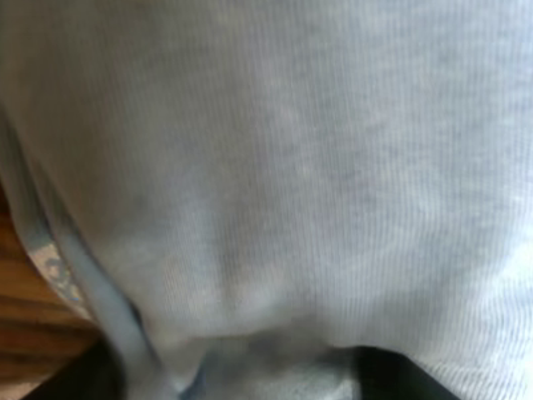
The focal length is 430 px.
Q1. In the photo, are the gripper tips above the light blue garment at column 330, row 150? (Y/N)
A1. N.

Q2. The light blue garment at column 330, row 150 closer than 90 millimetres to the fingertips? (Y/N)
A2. Y.

